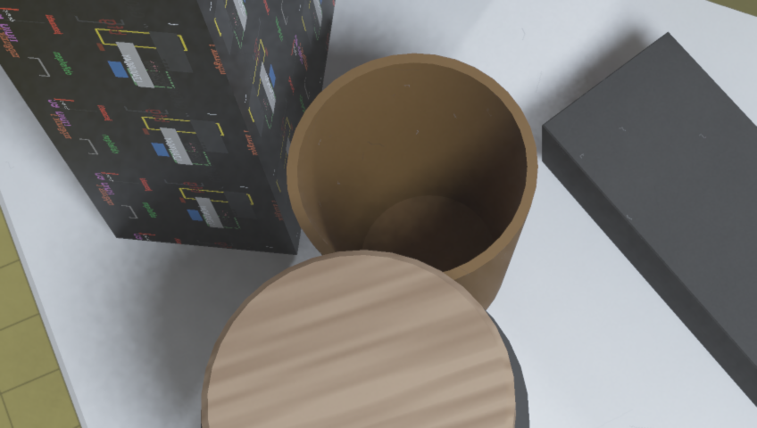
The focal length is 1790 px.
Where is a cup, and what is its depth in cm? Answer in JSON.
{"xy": [417, 168], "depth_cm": 56.5}
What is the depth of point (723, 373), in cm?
55.7
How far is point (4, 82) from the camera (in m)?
0.61
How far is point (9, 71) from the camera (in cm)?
46.6
